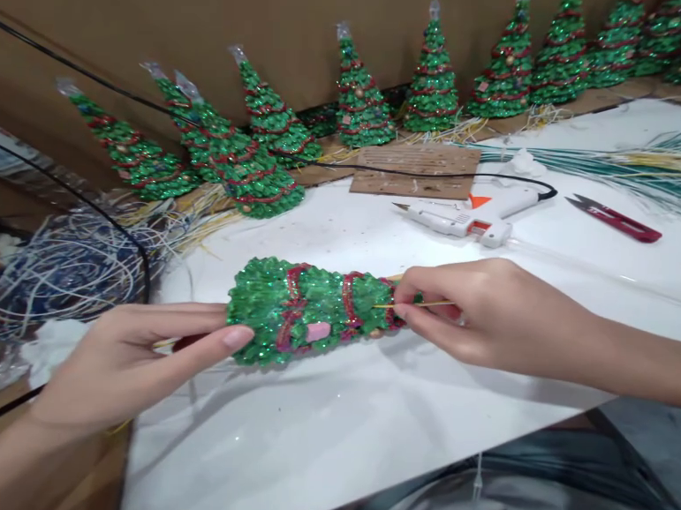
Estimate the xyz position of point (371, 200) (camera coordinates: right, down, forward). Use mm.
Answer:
(43, -98, 370)

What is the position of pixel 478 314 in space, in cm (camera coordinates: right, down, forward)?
(6.6, 3.8, 12.5)

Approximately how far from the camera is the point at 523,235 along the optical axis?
10.50 inches

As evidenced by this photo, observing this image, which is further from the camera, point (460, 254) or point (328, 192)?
point (328, 192)

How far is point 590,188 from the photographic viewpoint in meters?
0.280

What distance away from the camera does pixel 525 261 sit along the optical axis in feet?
0.795

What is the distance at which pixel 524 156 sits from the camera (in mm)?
316

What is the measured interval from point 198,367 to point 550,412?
0.217 meters

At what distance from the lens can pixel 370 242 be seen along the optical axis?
12.47 inches

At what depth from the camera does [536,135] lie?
1.257 feet

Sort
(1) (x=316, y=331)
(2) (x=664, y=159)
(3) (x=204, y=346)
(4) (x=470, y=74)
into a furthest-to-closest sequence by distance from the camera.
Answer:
(4) (x=470, y=74)
(2) (x=664, y=159)
(1) (x=316, y=331)
(3) (x=204, y=346)

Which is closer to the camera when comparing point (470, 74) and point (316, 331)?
point (316, 331)

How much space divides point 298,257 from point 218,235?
0.136 meters

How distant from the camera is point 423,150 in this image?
0.384 metres

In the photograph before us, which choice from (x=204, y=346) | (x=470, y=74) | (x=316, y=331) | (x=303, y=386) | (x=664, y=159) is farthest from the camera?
(x=470, y=74)

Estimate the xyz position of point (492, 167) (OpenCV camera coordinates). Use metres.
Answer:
(0.207, -0.159, 0.350)

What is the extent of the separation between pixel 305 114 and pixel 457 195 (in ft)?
1.180

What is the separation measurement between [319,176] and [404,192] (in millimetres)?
150

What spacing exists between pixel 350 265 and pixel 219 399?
183 mm

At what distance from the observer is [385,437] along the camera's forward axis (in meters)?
0.185

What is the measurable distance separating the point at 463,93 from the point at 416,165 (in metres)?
0.260

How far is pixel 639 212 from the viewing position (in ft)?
0.804

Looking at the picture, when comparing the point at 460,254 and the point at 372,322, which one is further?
the point at 460,254
